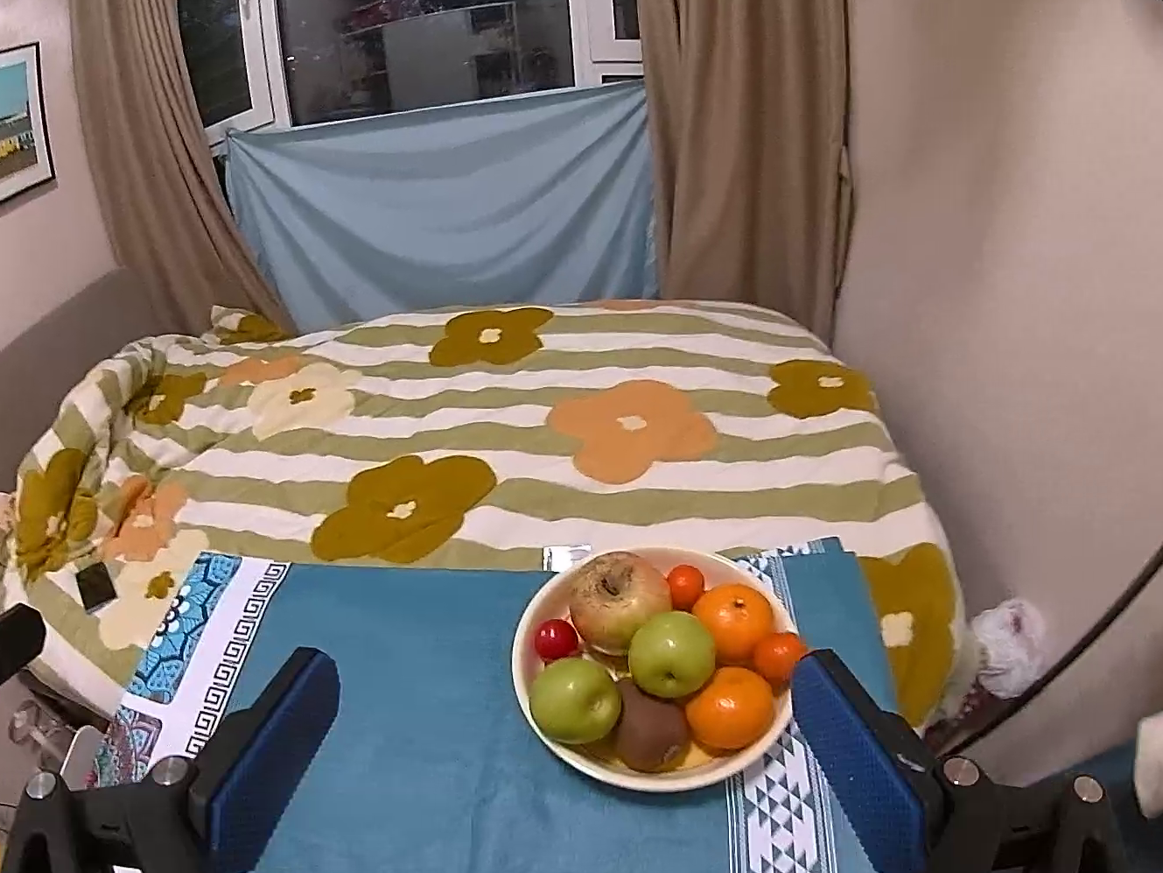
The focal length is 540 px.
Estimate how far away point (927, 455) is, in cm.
92.5
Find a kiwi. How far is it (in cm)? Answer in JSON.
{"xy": [651, 728], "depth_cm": 30.2}
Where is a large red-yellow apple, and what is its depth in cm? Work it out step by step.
Position in the image: (619, 597)
Edge pixels: (579, 632), (650, 564)
Apparent size = √((650 - 579)² + (632 - 564)²) = 98 px
Actual size ≈ 6.6 cm
Depth = focal length · actual size / apparent size = 540 · 6.6 / 98 = 36.4 cm
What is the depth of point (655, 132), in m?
1.126
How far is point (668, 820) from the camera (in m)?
0.291
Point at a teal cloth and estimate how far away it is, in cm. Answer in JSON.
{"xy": [430, 781], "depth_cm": 32.0}
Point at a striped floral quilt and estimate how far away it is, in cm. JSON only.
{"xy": [474, 431], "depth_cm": 92.8}
